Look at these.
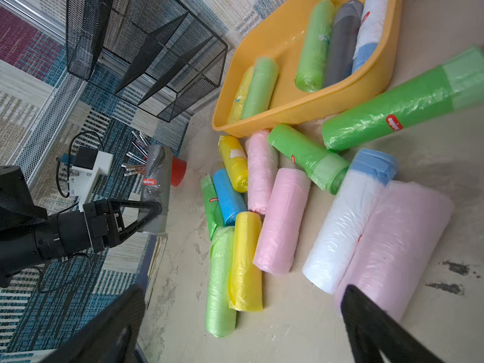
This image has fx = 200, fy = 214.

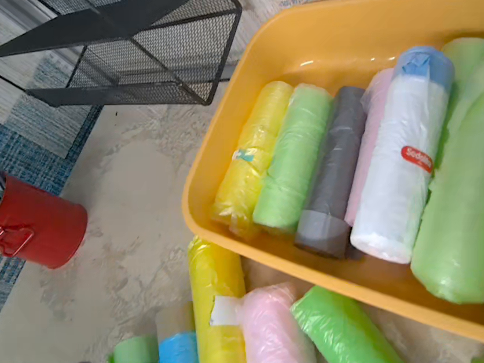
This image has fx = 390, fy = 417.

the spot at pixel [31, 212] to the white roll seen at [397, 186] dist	47.6 cm
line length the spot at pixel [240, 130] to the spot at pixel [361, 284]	21.1 cm
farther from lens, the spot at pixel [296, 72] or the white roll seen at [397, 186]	the spot at pixel [296, 72]
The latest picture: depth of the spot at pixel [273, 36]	43.3 cm
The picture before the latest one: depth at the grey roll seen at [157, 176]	34.9 cm
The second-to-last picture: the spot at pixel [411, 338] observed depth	6.4 cm
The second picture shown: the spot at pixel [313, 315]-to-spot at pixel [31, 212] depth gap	24.4 cm
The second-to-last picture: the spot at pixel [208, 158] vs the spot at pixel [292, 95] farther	the spot at pixel [208, 158]
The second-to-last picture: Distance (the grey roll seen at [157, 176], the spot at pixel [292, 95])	29.1 cm
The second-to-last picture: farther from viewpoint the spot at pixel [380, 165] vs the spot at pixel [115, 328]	the spot at pixel [380, 165]
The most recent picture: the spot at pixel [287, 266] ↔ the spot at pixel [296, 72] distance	24.9 cm
